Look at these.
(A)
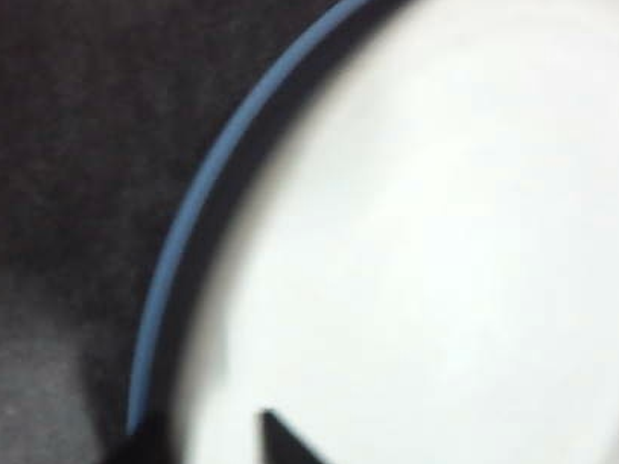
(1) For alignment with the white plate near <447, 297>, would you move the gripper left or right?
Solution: Right
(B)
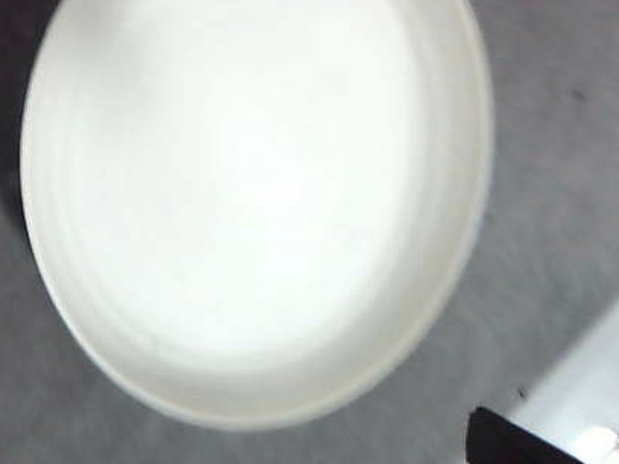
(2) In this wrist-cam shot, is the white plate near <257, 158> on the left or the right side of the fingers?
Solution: Right
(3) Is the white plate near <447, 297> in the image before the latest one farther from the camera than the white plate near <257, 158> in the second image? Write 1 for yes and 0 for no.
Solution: 0
